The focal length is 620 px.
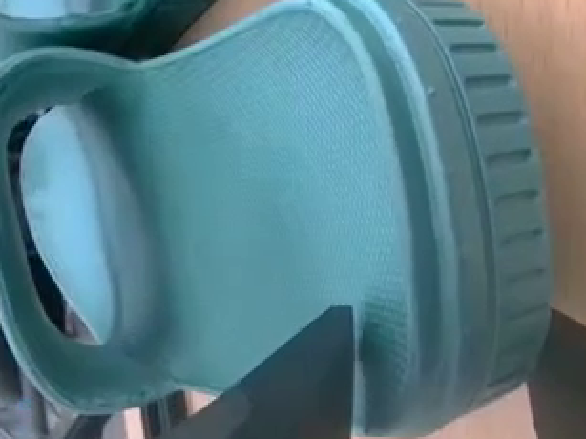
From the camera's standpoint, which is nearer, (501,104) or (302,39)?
(501,104)

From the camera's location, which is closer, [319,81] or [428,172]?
[428,172]

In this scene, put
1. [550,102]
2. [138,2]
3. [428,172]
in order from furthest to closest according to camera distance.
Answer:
[138,2], [550,102], [428,172]

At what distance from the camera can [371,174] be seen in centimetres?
9.9

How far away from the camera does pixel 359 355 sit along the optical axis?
105mm

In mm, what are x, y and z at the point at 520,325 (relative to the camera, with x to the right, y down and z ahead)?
(34, 16, 88)

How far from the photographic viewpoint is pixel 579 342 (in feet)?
0.274

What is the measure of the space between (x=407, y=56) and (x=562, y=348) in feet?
0.156

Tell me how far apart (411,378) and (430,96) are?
0.135 feet

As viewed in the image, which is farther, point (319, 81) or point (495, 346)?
point (319, 81)

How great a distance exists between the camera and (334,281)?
11.5cm

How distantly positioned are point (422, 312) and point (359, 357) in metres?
0.022

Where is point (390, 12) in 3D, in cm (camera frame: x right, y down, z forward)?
(1.5, -3.1, 9.1)

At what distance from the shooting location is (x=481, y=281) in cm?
8.5

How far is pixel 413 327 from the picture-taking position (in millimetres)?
87

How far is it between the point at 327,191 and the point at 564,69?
48 millimetres

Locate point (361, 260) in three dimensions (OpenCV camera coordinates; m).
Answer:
(0.012, 0.007, 0.105)

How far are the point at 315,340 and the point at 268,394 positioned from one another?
0.018 meters

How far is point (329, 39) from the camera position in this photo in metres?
0.102

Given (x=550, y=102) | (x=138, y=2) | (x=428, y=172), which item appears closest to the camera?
(x=428, y=172)

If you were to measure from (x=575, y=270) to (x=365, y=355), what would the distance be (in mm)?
42

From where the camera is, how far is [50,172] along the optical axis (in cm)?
22.9

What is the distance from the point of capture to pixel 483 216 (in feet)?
0.279
